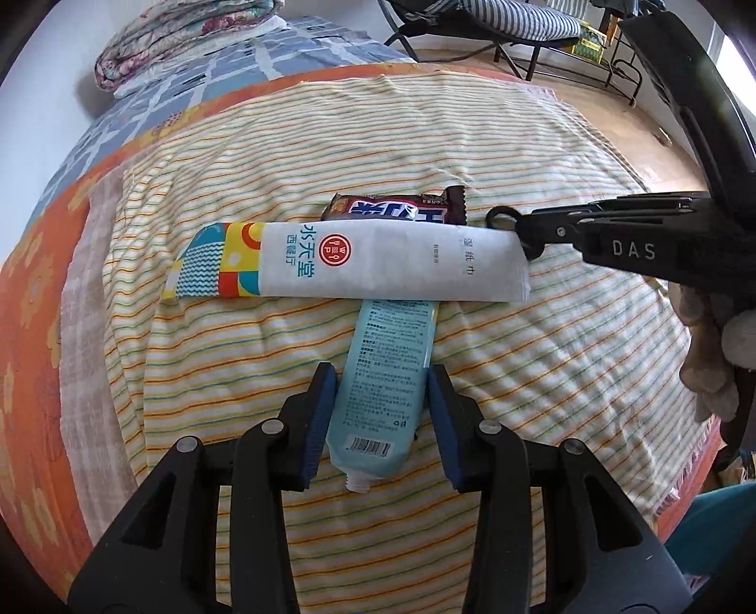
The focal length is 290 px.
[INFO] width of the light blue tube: 3.4 cm
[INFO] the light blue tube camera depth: 11.4 cm
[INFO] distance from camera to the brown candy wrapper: 14.9 cm
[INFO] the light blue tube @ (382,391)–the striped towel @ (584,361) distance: 11.1 cm
